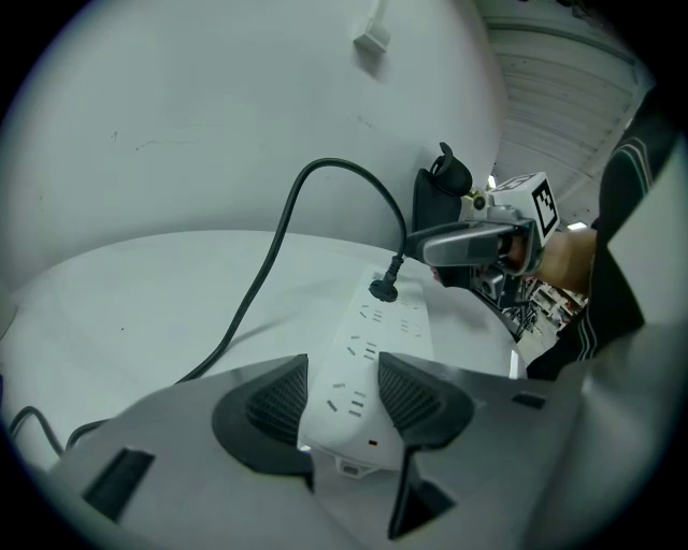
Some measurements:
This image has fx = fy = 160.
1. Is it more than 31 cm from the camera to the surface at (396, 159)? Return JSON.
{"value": true}
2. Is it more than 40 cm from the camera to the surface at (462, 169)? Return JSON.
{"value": true}
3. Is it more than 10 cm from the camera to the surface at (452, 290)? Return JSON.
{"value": true}
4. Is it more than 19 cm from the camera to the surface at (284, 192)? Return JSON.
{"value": true}
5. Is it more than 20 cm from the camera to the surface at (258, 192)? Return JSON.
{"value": true}
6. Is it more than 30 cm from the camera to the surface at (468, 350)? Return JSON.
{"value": false}
